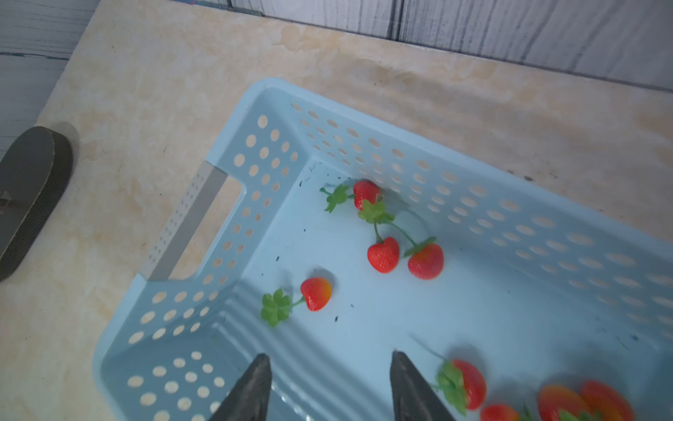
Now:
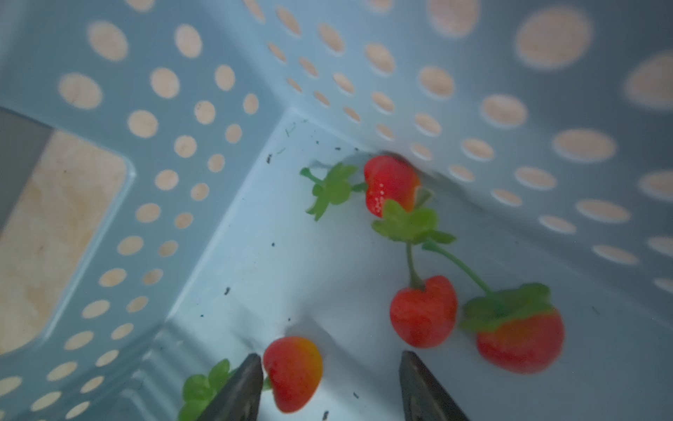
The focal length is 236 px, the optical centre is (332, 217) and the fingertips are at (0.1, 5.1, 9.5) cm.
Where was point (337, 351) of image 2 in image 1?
[339, 284]
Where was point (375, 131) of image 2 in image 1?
[357, 169]
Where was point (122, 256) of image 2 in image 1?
[232, 234]
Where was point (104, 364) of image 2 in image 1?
[211, 299]
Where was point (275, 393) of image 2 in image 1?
[307, 302]
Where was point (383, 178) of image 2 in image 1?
[362, 190]
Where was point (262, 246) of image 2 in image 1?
[297, 231]
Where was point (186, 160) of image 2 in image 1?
[264, 186]
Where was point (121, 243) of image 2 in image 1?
[233, 227]
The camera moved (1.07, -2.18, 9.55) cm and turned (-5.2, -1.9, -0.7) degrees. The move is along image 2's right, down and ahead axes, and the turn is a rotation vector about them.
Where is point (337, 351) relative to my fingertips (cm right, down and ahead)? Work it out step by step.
Match in image 1: (339, 284)
Lens distortion: small
Without the rotation = (339, 284) rotated by (5.2, 1.9, 0.7) degrees = (346, 262)
Disparity in y = 262 - 351 = -89 px
Pixels from centre = 262 - 217 = 45 px
Depth = (focal length * move down - pixels from centre * move ahead) / disparity = (236 * (-2.18) - 45 * 9.55) / (-89) = (-514.48 - 429.75) / (-89) = -944.23 / (-89) = 10.6 cm
Right of the camera ≈ 0.2 cm
Down from the camera ≈ 5.6 cm
From the fingertips = (right, down, depth) - fingertips = (0.2, 5.6, 10.6) - (0.1, 5.1, 9.5) = (0.1, 0.5, 1.1) cm
Between the fingers? maybe
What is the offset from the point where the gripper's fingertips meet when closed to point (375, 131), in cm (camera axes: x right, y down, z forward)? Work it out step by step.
Match in image 1: (357, 169)
Lens distortion: small, but non-square pixels can throw off triangulation
Depth by eye ≈ 8.6 cm
Right of the camera ≈ 1.6 cm
Down from the camera ≈ -2.9 cm
From the fingertips = (right, down, depth) - fingertips = (1.6, -2.9, 8.6) - (0.1, 5.1, 9.5) = (1.5, -8.0, -0.9) cm
Between the fingers? no
